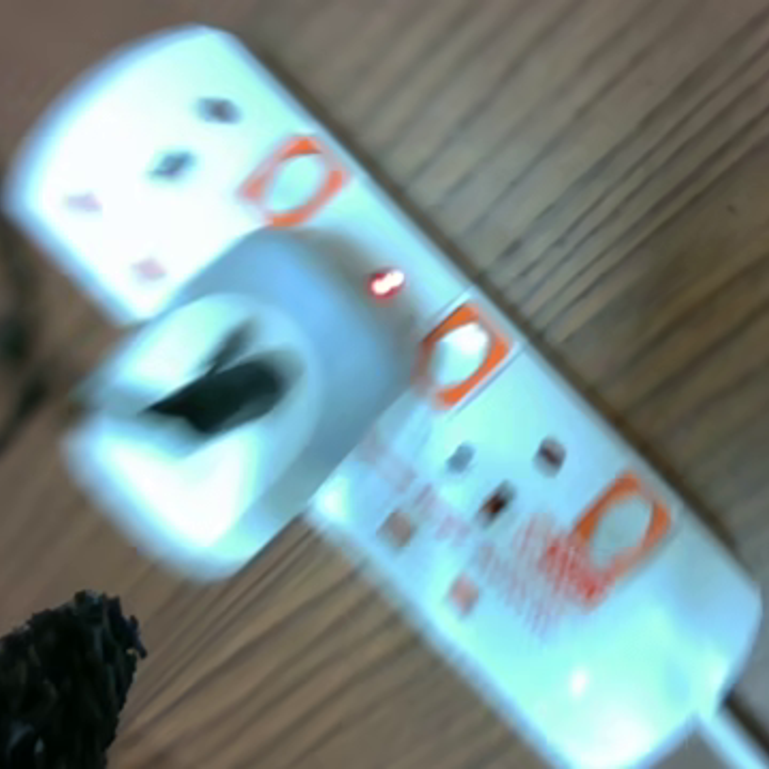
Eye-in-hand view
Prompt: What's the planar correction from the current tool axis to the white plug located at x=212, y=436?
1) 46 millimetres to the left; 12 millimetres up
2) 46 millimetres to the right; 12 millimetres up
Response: 1) 46 millimetres to the left; 12 millimetres up

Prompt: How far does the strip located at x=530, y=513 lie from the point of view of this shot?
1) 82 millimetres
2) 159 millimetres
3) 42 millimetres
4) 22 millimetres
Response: 2) 159 millimetres

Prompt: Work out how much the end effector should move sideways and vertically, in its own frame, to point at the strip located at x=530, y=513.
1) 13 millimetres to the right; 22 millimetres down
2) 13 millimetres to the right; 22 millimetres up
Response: 1) 13 millimetres to the right; 22 millimetres down

